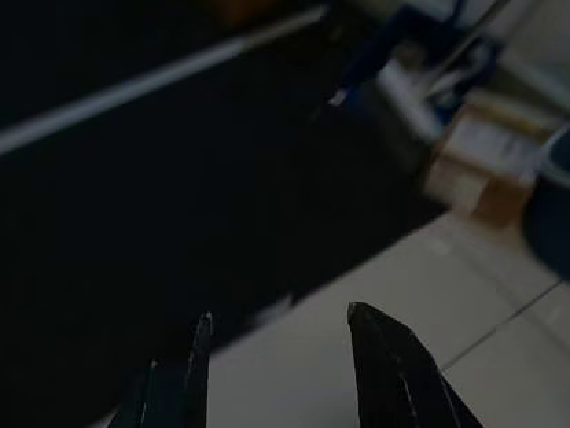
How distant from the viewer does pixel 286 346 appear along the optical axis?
2.753 feet

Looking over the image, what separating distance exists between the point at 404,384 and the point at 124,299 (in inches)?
32.84

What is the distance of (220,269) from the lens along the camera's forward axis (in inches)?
35.75

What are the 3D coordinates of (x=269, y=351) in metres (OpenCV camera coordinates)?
(-0.023, 0.208, 0.831)

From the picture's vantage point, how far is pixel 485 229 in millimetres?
1001

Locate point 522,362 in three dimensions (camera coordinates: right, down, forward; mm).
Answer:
(358, 227, 863)

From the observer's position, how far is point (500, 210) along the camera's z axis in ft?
3.186

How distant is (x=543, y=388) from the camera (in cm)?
84.3

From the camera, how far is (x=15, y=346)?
805 millimetres

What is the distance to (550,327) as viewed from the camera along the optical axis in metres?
0.902

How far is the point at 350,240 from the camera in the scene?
3.163ft

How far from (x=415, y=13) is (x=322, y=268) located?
609mm

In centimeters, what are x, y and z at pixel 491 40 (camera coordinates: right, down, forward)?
(39.2, -33.0, 113.8)

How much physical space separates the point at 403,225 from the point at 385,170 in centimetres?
12.6

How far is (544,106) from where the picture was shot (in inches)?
43.91

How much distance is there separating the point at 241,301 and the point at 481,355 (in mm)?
375

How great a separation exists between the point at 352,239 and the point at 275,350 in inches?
9.66

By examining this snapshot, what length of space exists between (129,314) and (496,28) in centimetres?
86.4
